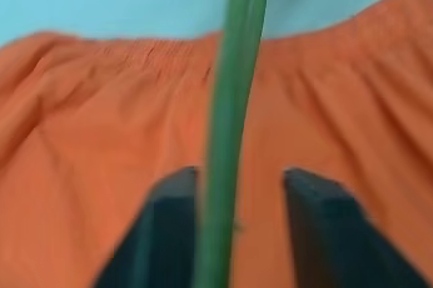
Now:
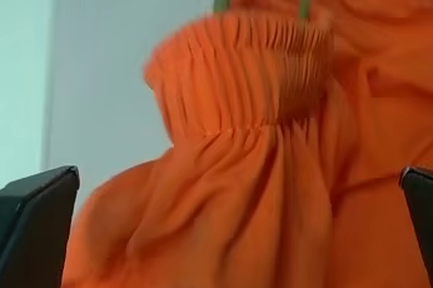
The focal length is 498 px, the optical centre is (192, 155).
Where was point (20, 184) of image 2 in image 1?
on the gripper
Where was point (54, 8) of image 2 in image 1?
out of view
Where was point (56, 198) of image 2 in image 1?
on the gripper
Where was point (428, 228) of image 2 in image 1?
on the gripper
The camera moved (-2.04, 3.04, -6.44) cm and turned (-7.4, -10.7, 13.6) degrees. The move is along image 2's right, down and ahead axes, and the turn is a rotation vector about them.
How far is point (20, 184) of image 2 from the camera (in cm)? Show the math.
In image 1: it moves with the camera, so can't triangulate
Depth ≈ 8.6 cm
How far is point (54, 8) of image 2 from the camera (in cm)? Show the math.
In image 1: out of view, so can't triangulate
Depth ≈ 46.9 cm
